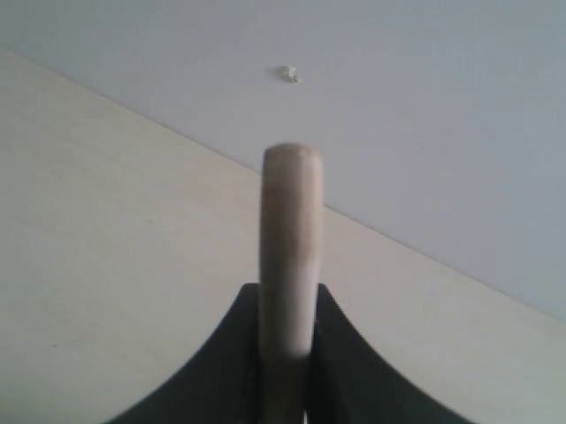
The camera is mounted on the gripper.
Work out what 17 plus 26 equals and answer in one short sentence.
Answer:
17 plus 26 equals 43.
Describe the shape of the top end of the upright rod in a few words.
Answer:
Blunt with rounded corners
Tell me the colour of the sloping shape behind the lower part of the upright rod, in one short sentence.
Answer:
The sloping shape is black.
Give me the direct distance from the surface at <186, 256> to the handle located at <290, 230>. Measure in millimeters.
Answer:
Around 309 mm.
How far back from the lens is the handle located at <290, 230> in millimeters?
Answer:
Roughly 74 mm.
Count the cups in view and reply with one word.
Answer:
Zero
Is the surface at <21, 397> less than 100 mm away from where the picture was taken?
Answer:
no
